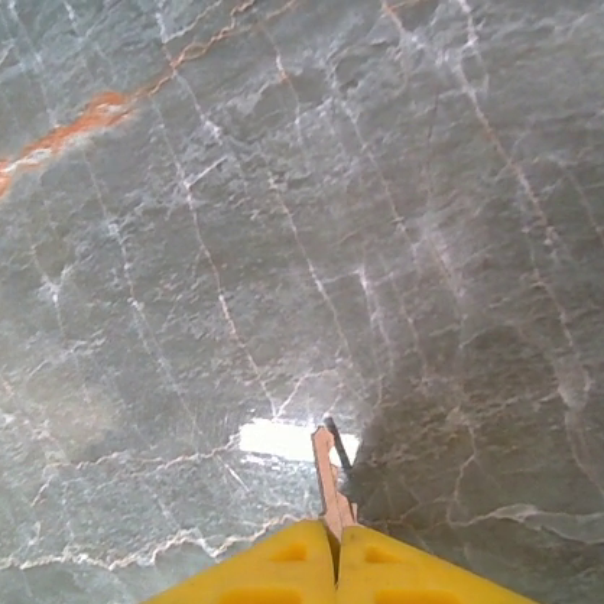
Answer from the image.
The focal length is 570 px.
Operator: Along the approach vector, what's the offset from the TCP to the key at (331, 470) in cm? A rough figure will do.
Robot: 1 cm
